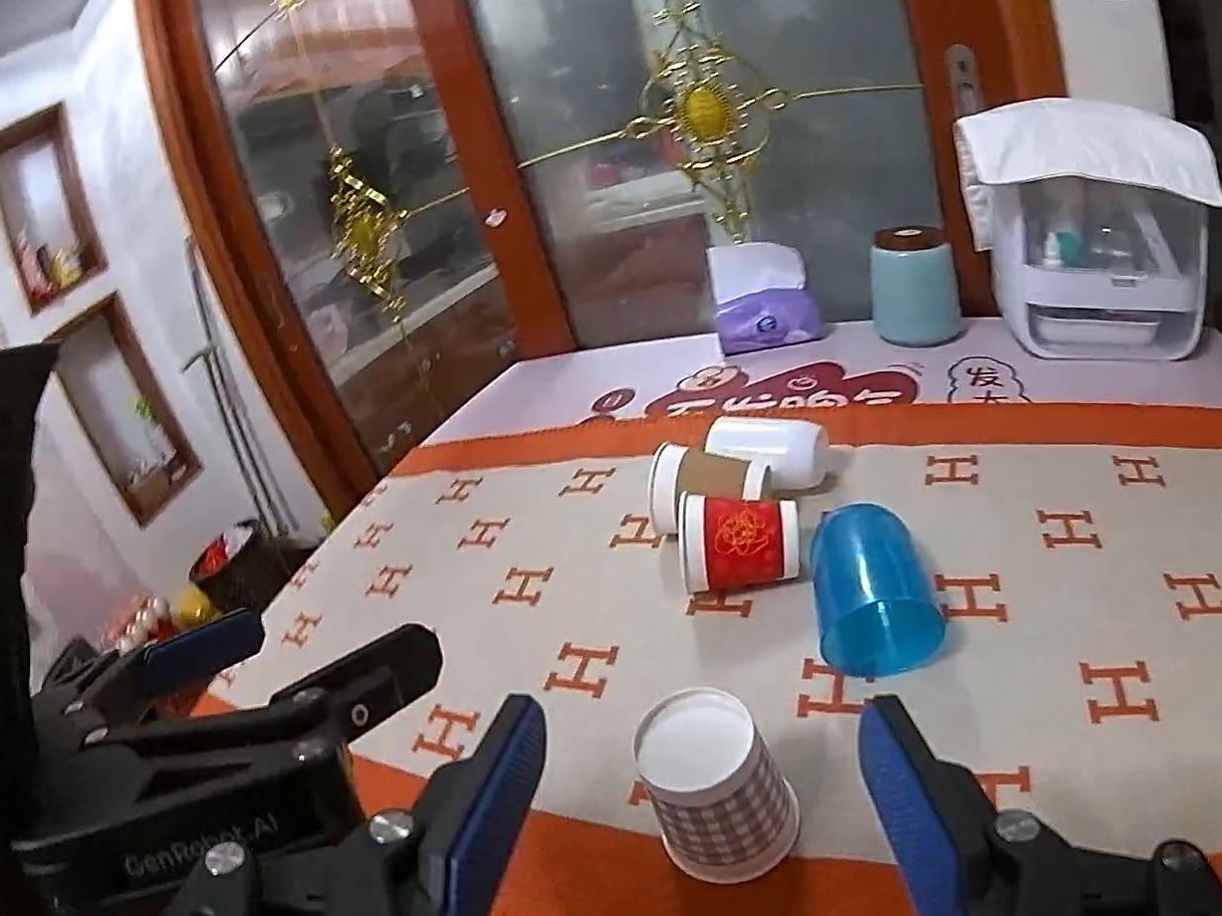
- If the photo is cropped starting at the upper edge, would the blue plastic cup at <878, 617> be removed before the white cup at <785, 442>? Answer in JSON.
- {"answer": "no"}
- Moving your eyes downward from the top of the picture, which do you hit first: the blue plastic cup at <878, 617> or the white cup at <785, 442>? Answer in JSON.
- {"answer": "the white cup"}
